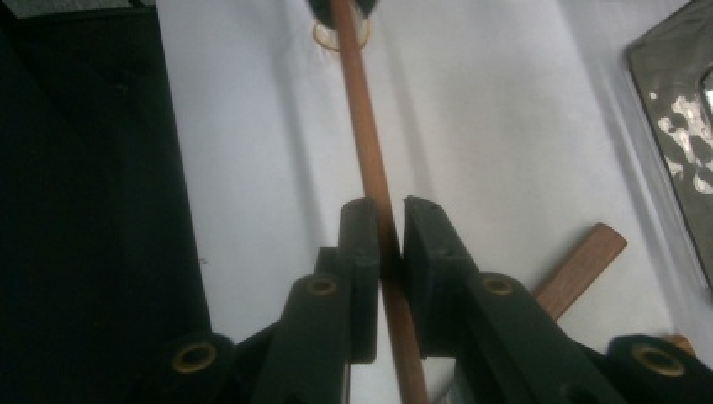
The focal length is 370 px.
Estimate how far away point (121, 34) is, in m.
0.29
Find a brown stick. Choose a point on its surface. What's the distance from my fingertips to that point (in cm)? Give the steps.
Where the fingertips would meet: pixel (384, 223), depth ≈ 11.2 cm
Brown stick: pixel (597, 249), depth ≈ 17.4 cm
Forward = object depth - fingertip depth = 17.4 - 11.2 = 6.2 cm
Right of the fingertips ≈ 10.7 cm
Down from the fingertips ≈ 1.6 cm
Distance = sqrt(forward^2 + right^2 + down^2) = sqrt(6.2^2 + 10.7^2 + 1.6^2) = 12.5 cm
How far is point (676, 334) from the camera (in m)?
0.18
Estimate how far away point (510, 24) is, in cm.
19.8
